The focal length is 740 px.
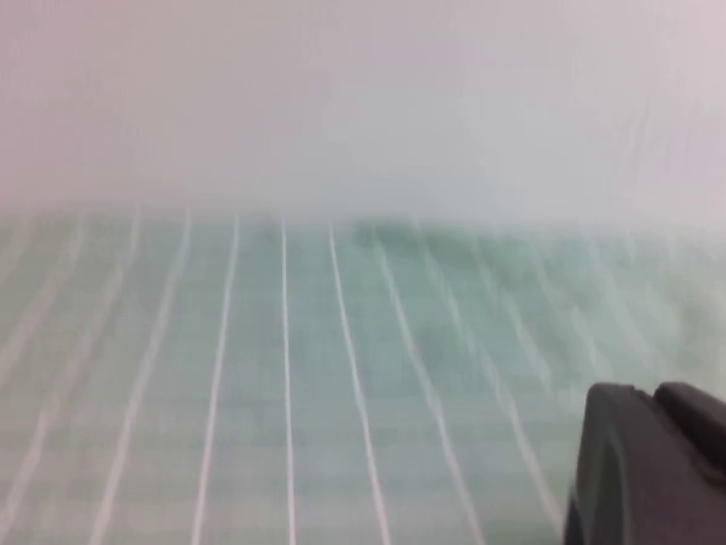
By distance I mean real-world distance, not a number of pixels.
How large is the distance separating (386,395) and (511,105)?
382 millimetres

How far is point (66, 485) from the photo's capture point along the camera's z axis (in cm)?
40.1

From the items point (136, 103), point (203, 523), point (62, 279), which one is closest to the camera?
point (203, 523)

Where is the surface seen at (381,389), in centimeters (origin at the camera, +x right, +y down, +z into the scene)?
(1.3, 8.0, 50.6)

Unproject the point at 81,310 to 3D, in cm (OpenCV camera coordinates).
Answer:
(-22.3, 3.1, 59.0)

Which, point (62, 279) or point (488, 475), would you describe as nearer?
point (488, 475)

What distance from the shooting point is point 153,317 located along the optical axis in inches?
22.99

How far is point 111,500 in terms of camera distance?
1.287ft

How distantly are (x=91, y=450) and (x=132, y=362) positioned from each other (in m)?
0.10

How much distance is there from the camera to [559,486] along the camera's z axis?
42.3 centimetres

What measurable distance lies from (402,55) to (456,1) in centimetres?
6.9

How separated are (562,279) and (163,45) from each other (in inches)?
17.01

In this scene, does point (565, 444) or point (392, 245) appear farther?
point (392, 245)

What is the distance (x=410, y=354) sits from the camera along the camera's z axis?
55.0 cm

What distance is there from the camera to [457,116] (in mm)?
753

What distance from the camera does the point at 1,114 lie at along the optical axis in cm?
71.1

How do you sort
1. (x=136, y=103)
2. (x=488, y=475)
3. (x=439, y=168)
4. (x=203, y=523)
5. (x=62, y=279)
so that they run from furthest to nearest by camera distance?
(x=439, y=168)
(x=136, y=103)
(x=62, y=279)
(x=488, y=475)
(x=203, y=523)

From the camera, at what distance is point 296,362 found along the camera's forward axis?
0.53 metres

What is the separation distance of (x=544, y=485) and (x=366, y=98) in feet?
1.45

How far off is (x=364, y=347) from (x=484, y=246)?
0.26 metres

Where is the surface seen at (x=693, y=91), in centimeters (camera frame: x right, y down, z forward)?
(33.7, -18.5, 76.8)

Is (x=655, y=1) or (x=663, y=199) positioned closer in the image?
(x=655, y=1)

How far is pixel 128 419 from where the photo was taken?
458mm
